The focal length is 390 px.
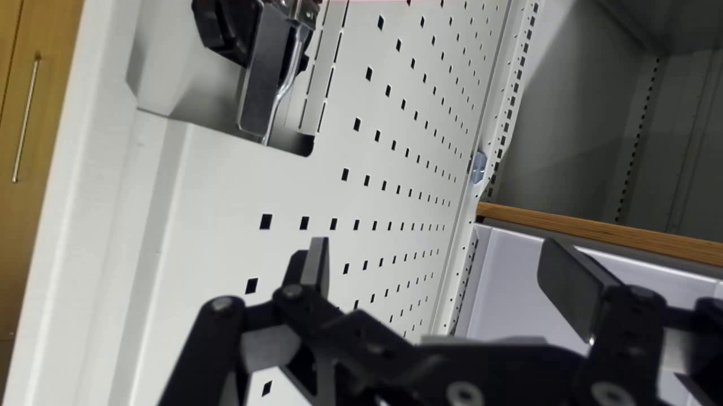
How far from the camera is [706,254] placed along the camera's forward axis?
0.436 meters

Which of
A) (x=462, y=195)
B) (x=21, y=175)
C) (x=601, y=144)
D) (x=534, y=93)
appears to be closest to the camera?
(x=462, y=195)

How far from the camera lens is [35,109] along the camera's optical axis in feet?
6.672

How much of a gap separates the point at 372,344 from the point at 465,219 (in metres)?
0.632

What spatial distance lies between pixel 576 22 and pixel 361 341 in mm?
979

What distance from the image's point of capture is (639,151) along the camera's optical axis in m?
1.036

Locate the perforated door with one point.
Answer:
(293, 195)

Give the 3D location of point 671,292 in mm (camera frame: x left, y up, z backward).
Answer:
(-370, -106, -454)

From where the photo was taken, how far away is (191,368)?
0.275 ft

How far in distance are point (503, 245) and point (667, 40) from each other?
2.578ft

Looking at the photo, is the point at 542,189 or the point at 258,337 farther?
the point at 542,189

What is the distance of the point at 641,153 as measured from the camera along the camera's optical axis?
103.8 centimetres

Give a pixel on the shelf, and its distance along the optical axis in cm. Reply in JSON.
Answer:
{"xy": [599, 230], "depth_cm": 53.1}

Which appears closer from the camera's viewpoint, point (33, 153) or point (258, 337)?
point (258, 337)

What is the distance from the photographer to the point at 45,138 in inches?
81.62

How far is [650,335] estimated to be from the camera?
91 millimetres

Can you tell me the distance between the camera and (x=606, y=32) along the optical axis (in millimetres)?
902

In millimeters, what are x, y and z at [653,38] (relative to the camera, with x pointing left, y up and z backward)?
(-748, 413, -972)

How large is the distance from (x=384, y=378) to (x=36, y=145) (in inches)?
103.54
